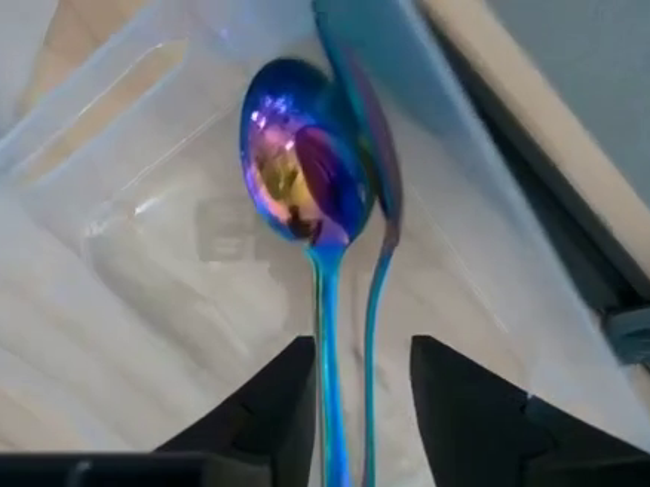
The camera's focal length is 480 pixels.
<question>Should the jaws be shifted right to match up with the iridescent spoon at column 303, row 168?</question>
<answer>no</answer>
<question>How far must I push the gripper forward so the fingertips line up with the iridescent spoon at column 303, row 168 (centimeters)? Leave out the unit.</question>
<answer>6.1</answer>
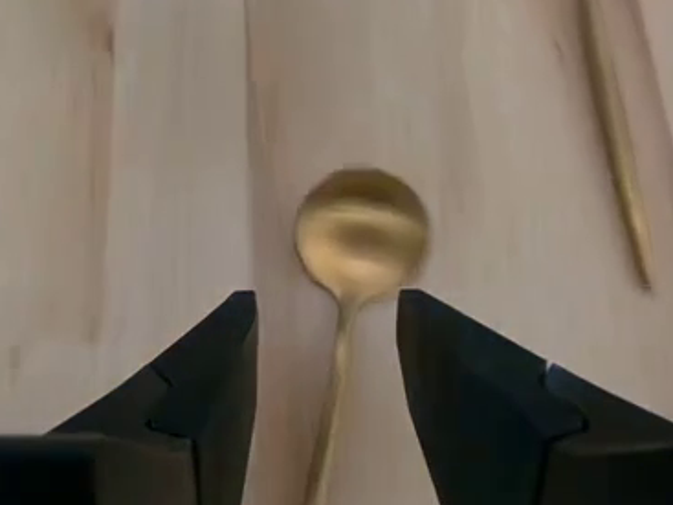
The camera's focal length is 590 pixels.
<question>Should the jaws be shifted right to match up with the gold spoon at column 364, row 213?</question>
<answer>yes</answer>
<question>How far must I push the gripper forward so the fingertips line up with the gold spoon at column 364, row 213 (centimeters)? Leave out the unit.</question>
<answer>6.4</answer>
